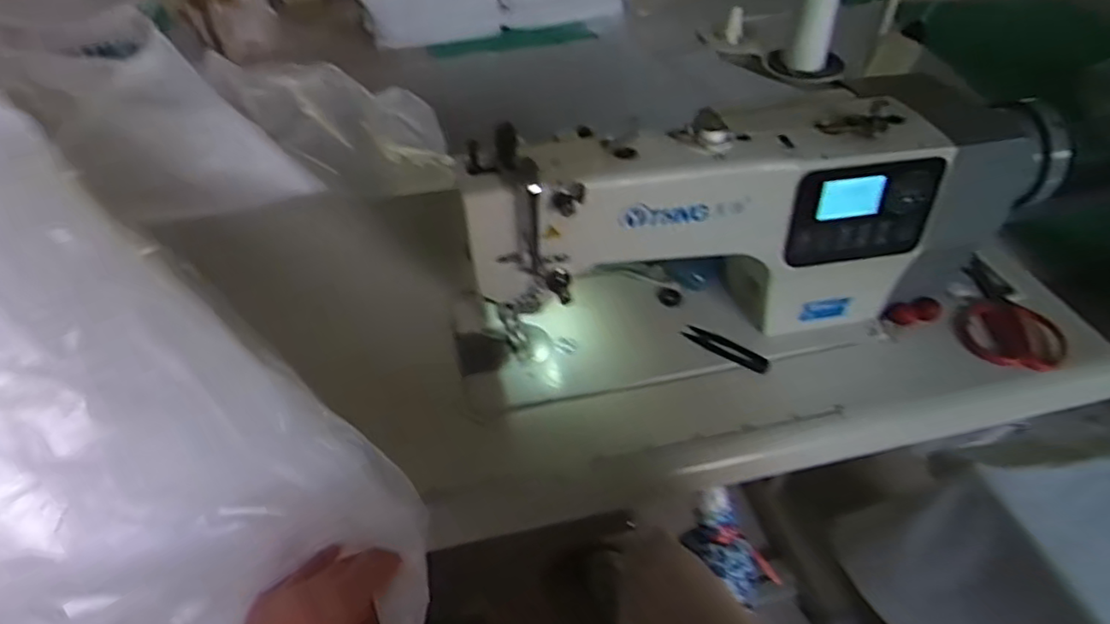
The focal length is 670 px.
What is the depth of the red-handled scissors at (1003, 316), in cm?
75.7
